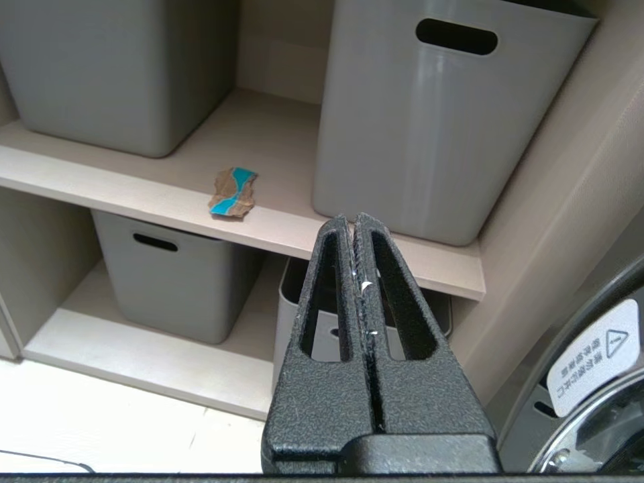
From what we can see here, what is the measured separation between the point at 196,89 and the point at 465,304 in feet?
1.712

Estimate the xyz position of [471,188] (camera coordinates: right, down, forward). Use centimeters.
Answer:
(17.7, -6.3, 52.2)

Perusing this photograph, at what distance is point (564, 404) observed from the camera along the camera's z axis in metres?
0.308

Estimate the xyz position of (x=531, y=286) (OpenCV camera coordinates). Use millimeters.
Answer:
(214, 46, 447)

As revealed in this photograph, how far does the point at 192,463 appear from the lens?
76.0cm

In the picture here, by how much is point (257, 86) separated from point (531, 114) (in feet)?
1.985

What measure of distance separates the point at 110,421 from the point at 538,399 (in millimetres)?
741

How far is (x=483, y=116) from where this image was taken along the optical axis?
18.12 inches

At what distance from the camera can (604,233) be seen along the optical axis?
15.27 inches

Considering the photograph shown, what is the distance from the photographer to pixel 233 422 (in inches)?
32.76

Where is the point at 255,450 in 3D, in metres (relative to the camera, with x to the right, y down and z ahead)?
(-0.122, 0.385, 0.796)

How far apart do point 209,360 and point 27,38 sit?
620 mm

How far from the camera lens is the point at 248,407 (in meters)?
0.826

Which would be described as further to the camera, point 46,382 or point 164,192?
point 46,382

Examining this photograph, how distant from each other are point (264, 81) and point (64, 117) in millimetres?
400

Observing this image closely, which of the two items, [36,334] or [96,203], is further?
[36,334]

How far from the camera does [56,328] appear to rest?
0.872 meters

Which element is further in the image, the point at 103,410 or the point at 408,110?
the point at 103,410

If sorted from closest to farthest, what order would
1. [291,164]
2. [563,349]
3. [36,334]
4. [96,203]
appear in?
1. [563,349]
2. [96,203]
3. [291,164]
4. [36,334]

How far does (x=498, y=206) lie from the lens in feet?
1.802

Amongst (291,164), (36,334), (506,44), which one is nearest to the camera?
(506,44)

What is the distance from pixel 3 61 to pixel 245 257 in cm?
47.2

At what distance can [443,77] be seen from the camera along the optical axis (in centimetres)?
44.1
